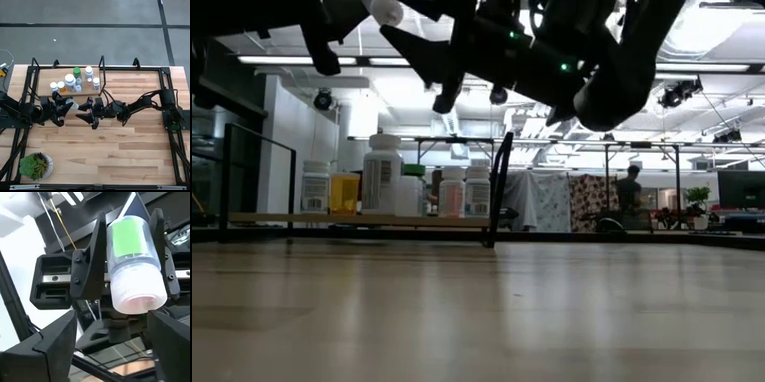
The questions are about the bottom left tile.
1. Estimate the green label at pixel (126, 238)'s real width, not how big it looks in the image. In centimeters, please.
Around 2.4 centimeters across.
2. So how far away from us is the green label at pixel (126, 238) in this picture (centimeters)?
The camera is 13.3 centimeters from the green label at pixel (126, 238).
